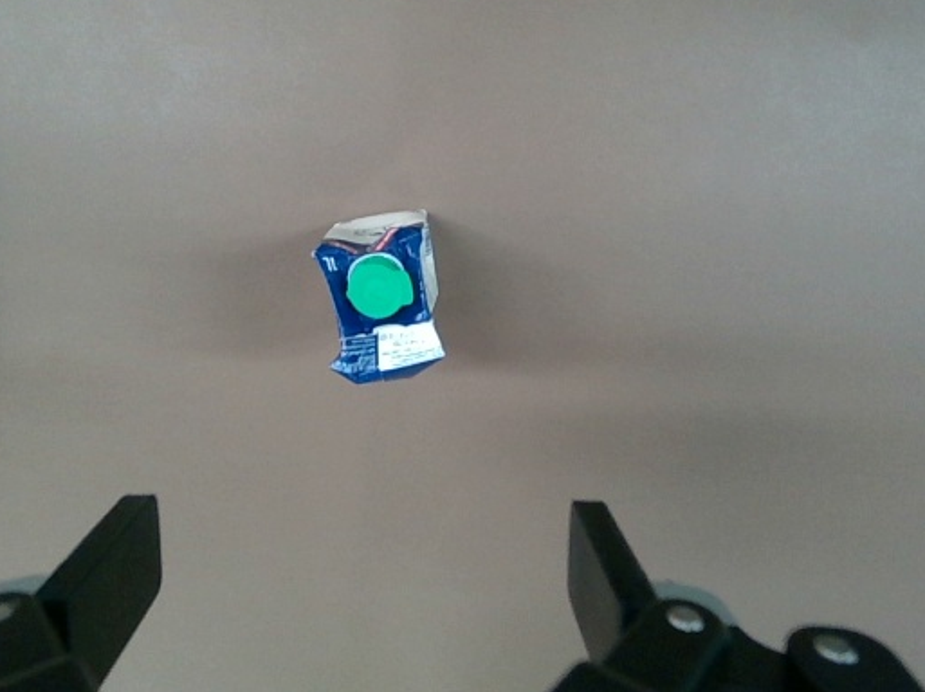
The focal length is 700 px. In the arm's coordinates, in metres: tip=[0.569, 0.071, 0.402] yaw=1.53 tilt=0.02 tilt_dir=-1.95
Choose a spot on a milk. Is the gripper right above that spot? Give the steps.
Milk: at (383, 298)
Where the gripper would land: (399, 333)
Offset right in the image ≈ -0.008 m
Offset up in the image ≈ 0.020 m
Image right, in the arm's axes = (cos(yaw), sin(yaw)) = (cos(1.53), sin(1.53)) = (0.041, 0.999)
Image up, in the arm's axes = (-sin(yaw), cos(yaw)) = (-0.999, 0.041)
Move = offset right × image right + offset up × image up = -0.008 × (0.041, 0.999) + 0.020 × (-0.999, 0.041) = (-0.020, -0.007) m
Goal = tip + move = (0.569, 0.071) + (-0.020, -0.007) = (0.549, 0.064) m
Distance to move = √((-0.020)² + (-0.007)²) = 0.021 m
Lined up (within 0.02 m)? 0.021 ≥ 0.02, so no
